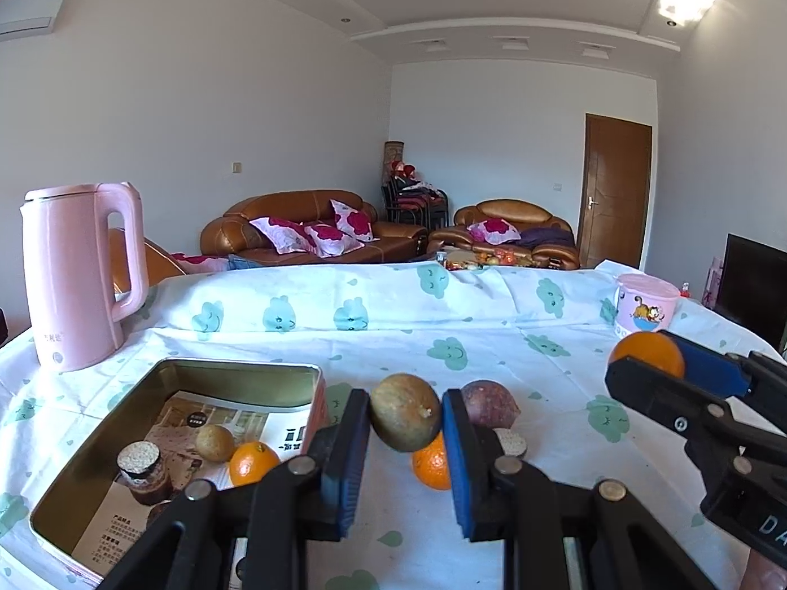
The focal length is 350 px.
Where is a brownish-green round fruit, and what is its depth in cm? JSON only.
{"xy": [407, 414], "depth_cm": 10.7}
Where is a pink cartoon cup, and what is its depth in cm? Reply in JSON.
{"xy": [645, 299], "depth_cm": 38.2}
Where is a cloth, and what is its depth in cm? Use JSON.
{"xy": [419, 589], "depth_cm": 13.3}
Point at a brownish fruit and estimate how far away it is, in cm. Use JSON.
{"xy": [492, 406], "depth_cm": 22.8}
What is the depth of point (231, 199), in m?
2.401
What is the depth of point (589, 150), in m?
3.441
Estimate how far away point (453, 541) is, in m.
0.163
